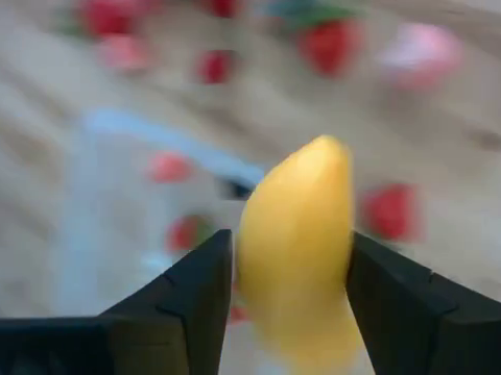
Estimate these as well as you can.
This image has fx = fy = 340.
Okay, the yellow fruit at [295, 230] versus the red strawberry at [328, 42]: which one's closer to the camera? The yellow fruit
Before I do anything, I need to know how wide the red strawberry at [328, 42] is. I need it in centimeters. Approximately 2.8 centimeters
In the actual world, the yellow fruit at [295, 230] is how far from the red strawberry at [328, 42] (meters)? Approximately 0.132 meters
